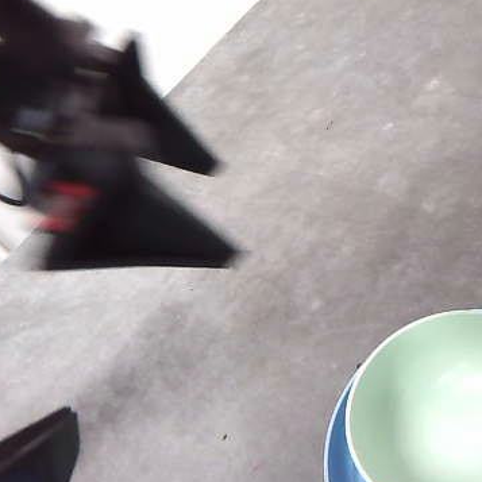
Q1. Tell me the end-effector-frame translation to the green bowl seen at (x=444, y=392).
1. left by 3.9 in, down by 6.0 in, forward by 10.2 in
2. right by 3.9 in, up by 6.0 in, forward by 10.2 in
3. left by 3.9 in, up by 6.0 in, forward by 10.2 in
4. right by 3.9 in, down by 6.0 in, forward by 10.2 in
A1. 4

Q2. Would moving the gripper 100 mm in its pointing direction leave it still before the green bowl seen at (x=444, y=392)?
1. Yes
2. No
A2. 1

